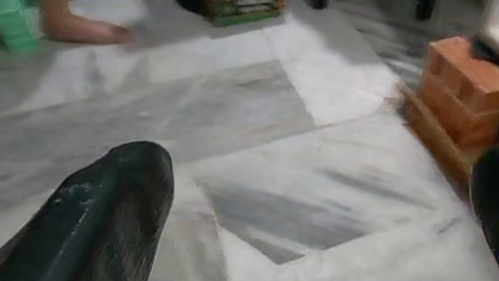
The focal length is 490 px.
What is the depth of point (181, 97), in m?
1.186
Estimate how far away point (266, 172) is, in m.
1.028
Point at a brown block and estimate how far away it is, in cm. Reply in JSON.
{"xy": [485, 89], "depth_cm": 96.4}
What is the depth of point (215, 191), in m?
0.988
